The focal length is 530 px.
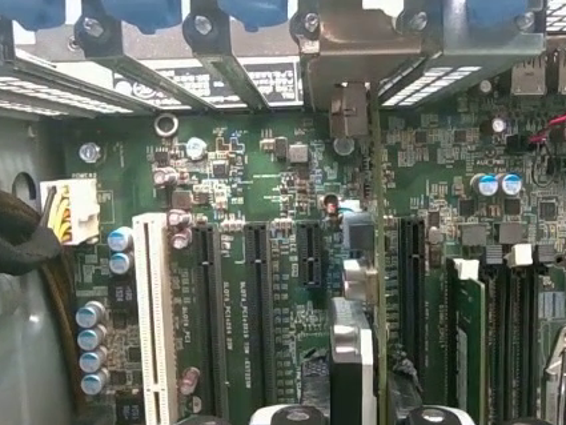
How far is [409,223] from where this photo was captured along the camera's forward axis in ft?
0.662

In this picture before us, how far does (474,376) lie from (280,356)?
0.255ft

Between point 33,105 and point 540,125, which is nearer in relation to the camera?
point 33,105

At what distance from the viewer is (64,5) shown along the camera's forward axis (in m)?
0.096

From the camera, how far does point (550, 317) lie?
0.689ft

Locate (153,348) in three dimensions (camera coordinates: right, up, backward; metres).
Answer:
(-0.050, -0.053, -0.209)

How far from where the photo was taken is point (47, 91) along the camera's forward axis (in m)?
0.142

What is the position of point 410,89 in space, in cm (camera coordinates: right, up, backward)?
(3.8, 3.6, -15.1)

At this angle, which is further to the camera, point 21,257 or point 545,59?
point 545,59

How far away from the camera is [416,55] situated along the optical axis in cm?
10.2

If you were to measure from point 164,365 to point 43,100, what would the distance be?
0.353 feet

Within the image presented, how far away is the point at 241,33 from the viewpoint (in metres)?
0.100

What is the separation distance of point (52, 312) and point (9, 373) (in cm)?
3.2

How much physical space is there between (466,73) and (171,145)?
0.127 m

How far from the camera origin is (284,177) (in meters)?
0.211

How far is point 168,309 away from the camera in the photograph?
213 mm

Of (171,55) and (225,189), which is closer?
(171,55)
